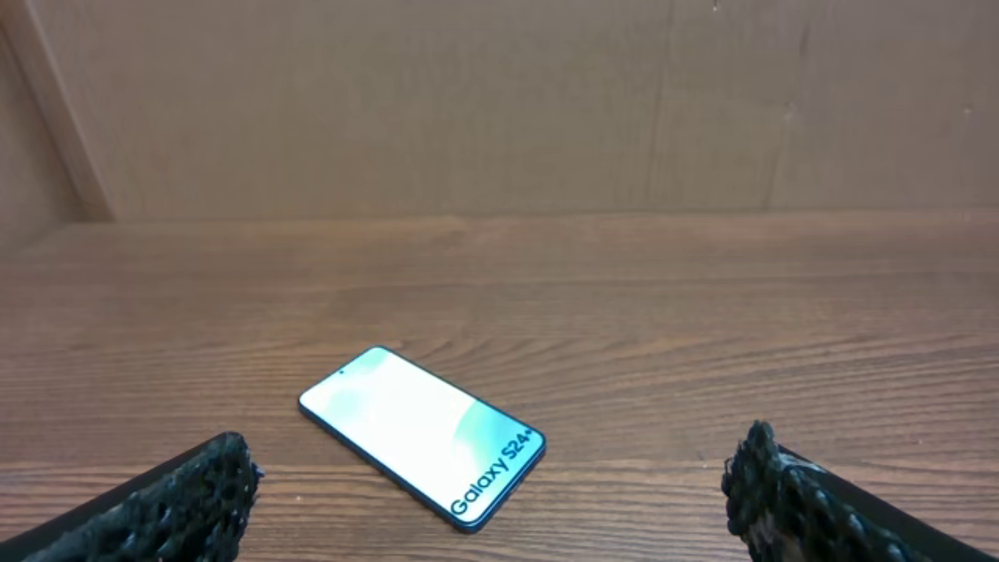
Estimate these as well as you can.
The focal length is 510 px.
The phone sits 21.6 cm from the gripper's fingertips.
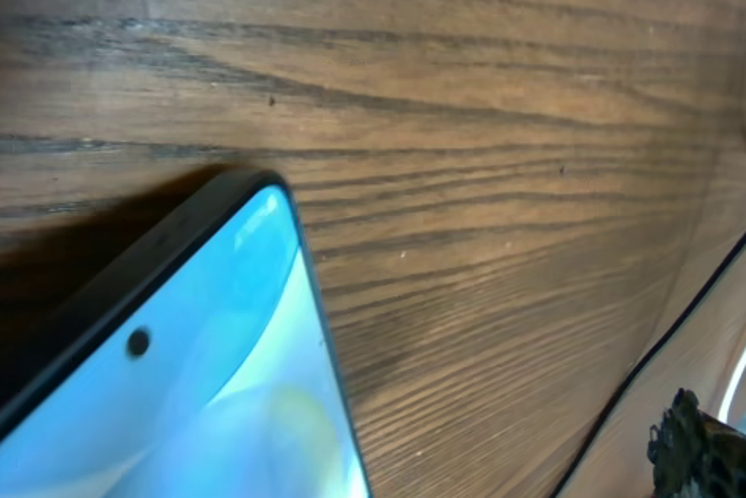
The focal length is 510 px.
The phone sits 4.3 cm from the gripper's fingertips.
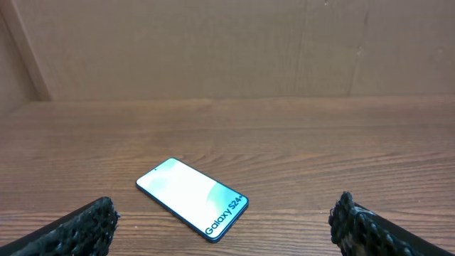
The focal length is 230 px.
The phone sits 21.6 cm from the gripper's fingertips.
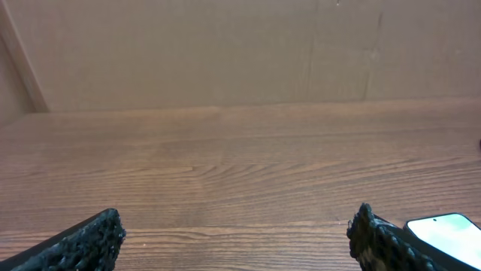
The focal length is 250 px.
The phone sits 30.0 cm from the gripper's fingertips.
